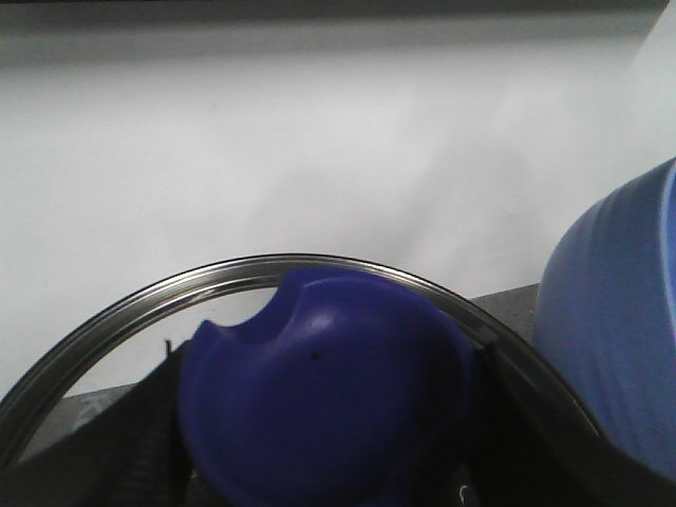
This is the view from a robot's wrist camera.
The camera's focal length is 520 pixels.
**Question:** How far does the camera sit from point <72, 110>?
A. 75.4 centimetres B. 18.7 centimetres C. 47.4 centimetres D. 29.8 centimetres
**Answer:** D

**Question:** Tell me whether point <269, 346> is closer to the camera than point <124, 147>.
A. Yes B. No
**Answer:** A

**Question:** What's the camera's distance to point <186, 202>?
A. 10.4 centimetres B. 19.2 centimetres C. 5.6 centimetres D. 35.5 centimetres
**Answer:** D

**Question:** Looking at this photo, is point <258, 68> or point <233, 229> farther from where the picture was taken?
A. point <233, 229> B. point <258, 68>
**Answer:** A

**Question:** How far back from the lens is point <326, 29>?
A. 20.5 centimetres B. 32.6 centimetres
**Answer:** B

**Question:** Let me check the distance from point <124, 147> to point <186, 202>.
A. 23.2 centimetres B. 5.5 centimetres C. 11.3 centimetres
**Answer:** B

